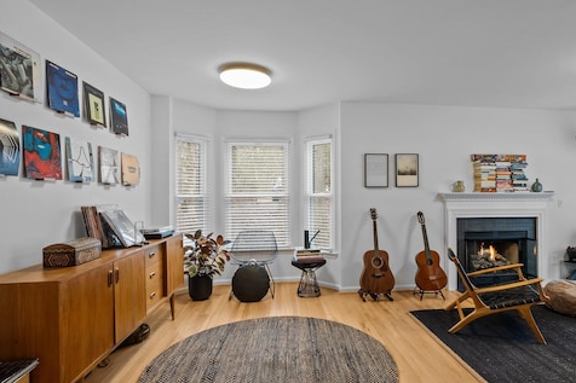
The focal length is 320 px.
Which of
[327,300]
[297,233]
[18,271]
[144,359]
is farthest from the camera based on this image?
[297,233]

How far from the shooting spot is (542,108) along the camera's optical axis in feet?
14.2

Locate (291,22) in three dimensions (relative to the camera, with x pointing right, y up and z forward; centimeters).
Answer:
(4, 124, 248)

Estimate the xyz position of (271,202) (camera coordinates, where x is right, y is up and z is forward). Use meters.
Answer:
(-0.22, -0.18, 4.91)

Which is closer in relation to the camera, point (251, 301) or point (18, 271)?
point (18, 271)

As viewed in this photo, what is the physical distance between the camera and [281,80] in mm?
3650

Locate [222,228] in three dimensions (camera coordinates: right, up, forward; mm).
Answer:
(-949, -578, 4828)

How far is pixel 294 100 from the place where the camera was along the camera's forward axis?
14.4 feet

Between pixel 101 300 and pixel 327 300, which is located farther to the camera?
pixel 327 300

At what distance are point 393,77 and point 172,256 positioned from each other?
3025 mm

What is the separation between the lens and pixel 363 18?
2.38 m

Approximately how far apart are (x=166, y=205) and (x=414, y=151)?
135 inches

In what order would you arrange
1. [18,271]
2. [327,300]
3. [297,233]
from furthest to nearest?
[297,233] > [327,300] > [18,271]

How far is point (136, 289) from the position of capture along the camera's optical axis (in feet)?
8.41

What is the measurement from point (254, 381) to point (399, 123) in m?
3.66

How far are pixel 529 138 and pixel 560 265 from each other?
76.7 inches

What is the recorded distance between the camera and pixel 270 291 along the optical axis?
436 cm

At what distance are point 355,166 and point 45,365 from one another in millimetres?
3645

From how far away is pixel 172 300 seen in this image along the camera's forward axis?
3.44 metres

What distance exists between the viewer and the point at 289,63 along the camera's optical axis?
3.20 metres

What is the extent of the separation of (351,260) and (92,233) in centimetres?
295

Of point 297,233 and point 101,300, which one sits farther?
point 297,233

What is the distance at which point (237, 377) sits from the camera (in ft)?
7.32
